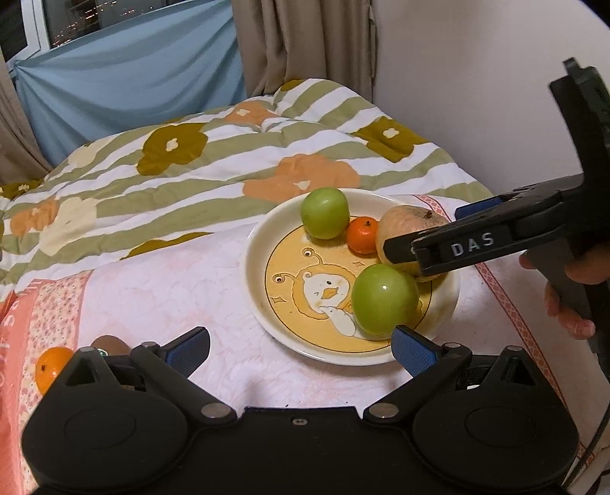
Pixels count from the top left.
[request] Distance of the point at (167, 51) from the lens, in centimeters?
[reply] Approximately 94.0 centimeters.
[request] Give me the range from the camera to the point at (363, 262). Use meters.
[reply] Close to 0.280 meters.
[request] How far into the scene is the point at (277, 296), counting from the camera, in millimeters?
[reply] Estimated at 260 millimeters.
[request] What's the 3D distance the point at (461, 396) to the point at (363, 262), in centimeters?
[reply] It comes to 22.3 centimeters.
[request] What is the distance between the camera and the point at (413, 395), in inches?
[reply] It's roughly 2.7 inches from the lens.
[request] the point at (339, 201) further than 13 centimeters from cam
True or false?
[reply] true
